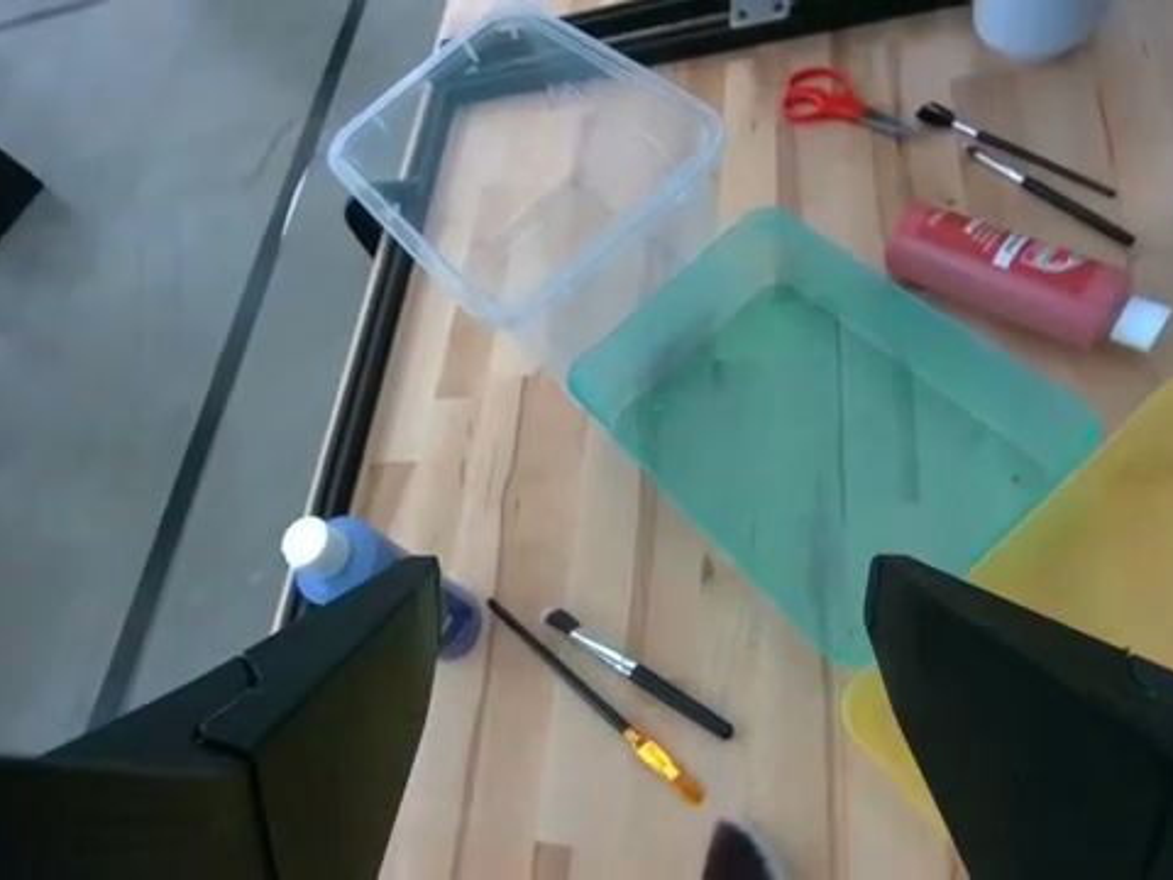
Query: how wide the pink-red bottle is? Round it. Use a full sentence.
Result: To grasp the pink-red bottle, the gripper must open about 5cm.
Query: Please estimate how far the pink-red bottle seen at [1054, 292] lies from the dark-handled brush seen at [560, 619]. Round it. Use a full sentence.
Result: The actual distance between the pink-red bottle seen at [1054, 292] and the dark-handled brush seen at [560, 619] is close to 36cm.
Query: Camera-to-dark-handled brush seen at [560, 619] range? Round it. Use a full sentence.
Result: The dark-handled brush seen at [560, 619] appears at a camera distance of 51cm.
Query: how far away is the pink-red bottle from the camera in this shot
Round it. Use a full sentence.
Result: Relative to the camera, the pink-red bottle sits at a depth of 46cm.
